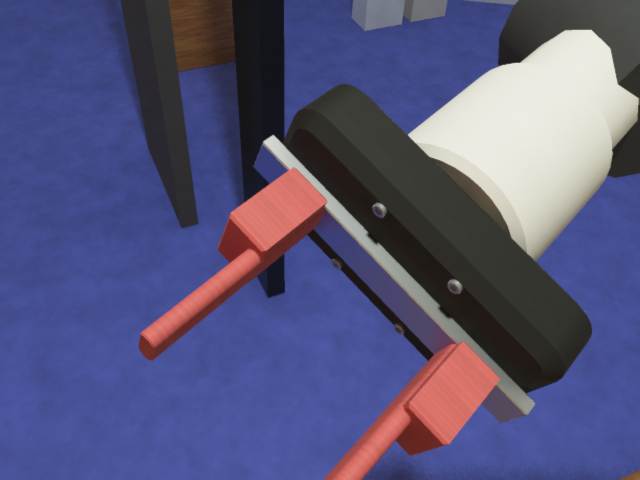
Answer this for the image: the surface at 482,67 closer to the camera than the surface at 387,417?
Answer:
No.
What's the z-distance of the surface at 303,159 from the camera?
Answer:
8.6 inches.
I'd like the distance from the camera to the surface at 626,310.
Answer:
54.3 inches.
